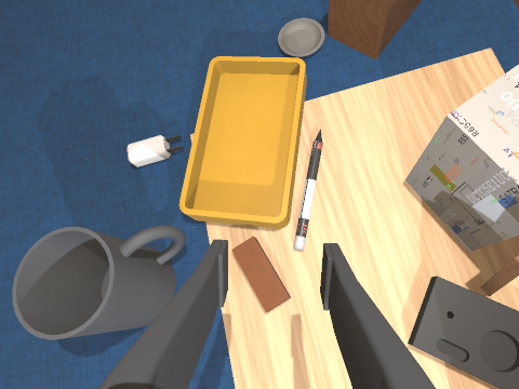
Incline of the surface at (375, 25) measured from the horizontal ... 89 degrees
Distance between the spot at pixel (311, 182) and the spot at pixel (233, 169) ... 80 millimeters
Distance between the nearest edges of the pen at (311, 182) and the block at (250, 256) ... 25 millimeters
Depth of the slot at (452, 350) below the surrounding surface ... 6 millimeters
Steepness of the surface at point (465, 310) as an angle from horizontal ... 0 degrees
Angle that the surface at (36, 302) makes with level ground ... 90 degrees
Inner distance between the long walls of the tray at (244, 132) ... 90 millimeters
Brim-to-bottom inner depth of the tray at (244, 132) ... 21 millimeters
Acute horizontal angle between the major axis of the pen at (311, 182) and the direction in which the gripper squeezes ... 80 degrees
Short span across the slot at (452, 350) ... 10 millimeters
